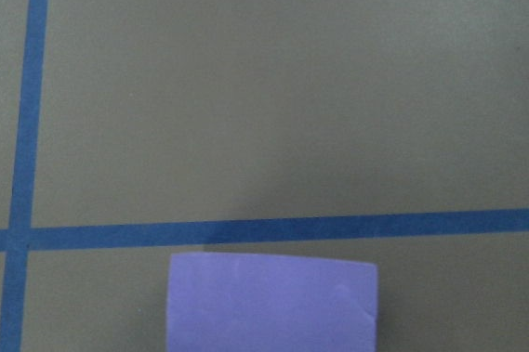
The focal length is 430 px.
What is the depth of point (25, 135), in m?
0.21
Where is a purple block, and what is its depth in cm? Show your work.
Location: (244, 310)
Edge pixels: (167, 309), (376, 309)
Size in the image = 376 - 167 = 209 px
True size ≈ 7.0 cm
Depth = focal length * true size / size in the image = 430 * 7.0 / 209 = 14.4 cm
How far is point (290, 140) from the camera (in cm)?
20.4
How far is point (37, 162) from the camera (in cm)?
20.4
